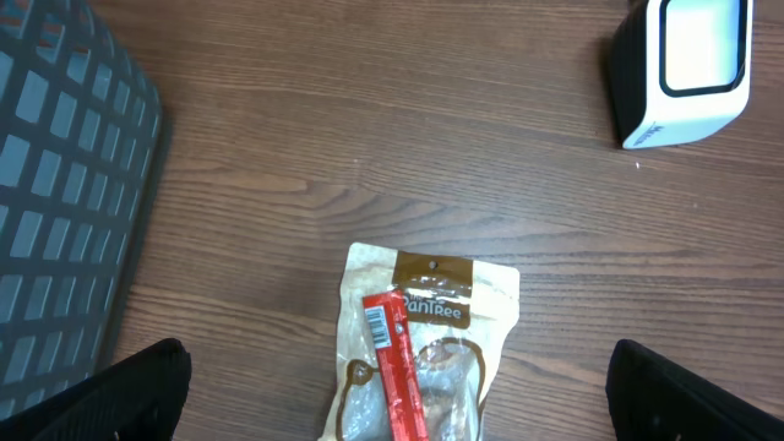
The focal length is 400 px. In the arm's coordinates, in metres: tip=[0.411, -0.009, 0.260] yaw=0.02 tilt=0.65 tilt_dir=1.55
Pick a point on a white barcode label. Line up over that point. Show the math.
White barcode label: at (374, 312)
Spot straight below the gripper: (382, 319)
Offset right in the picture ≈ -0.007 m
Offset up in the picture ≈ 0.005 m
Picture right, in the arm's axes = (cos(yaw), sin(yaw)) = (cos(0.02), sin(0.02)) = (1.000, 0.020)
Picture up, in the arm's axes = (-sin(yaw), cos(yaw)) = (-0.020, 1.000)
Move = offset right × picture right + offset up × picture up = -0.007 × (1.000, 0.020) + 0.005 × (-0.020, 1.000) = (-0.007, 0.005) m
Goal = tip + move = (0.411, -0.009) + (-0.007, 0.005) = (0.404, -0.004) m
Distance to move = √((-0.007)² + 0.005²) = 0.009 m
Lined up before moving (within 0.02 m)? 0.009 < 0.02, so yes
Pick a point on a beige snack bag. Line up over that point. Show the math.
Beige snack bag: at (461, 292)
Spot straight below the gripper: (382, 319)
Offset right in the picture ≈ 0.067 m
Offset up in the picture ≈ 0.024 m
Picture right, in the arm's axes = (cos(yaw), sin(yaw)) = (cos(0.02), sin(0.02)) = (1.000, 0.020)
Picture up, in the arm's axes = (-sin(yaw), cos(yaw)) = (-0.020, 1.000)
Move = offset right × picture right + offset up × picture up = 0.067 × (1.000, 0.020) + 0.024 × (-0.020, 1.000) = (0.067, 0.025) m
Goal = tip + move = (0.411, -0.009) + (0.067, 0.025) = (0.478, 0.016) m
Distance to move = √(0.067² + 0.025²) = 0.072 m
Lined up before moving (within 0.02 m)? 0.072 ≥ 0.02, so no
